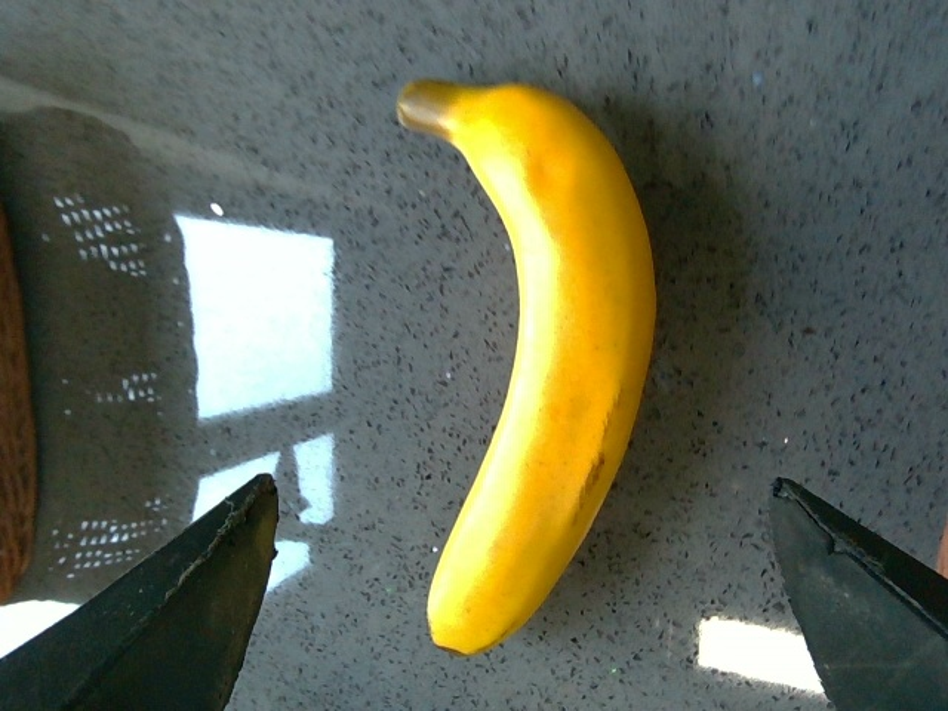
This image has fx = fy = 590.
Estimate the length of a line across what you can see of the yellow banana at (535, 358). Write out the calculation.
True span ~ 15.1 cm
Opposite edges: (519, 85), (550, 590)
Apparent span = sqrt((550 - 519)**2 + (590 - 85)**2) = 506 px
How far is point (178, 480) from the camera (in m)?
0.269
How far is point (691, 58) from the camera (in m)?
0.177
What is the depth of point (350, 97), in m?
0.219
